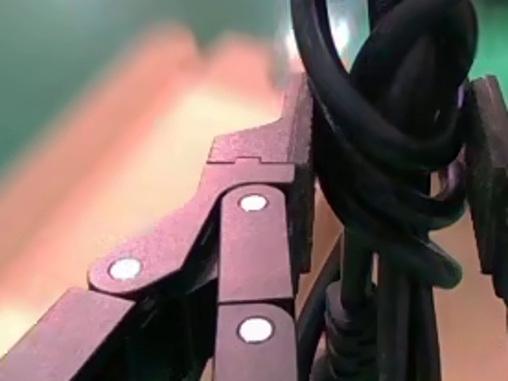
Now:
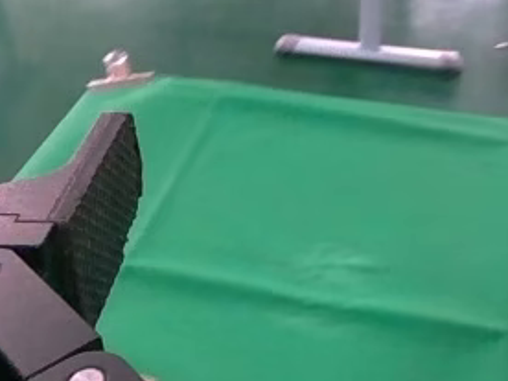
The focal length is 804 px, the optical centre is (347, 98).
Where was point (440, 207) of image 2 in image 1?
out of view
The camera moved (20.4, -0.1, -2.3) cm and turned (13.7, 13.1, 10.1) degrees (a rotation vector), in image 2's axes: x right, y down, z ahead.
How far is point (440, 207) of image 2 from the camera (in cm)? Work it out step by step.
Same point in image 1: out of view, so can't triangulate
Depth ~ 80.1 cm
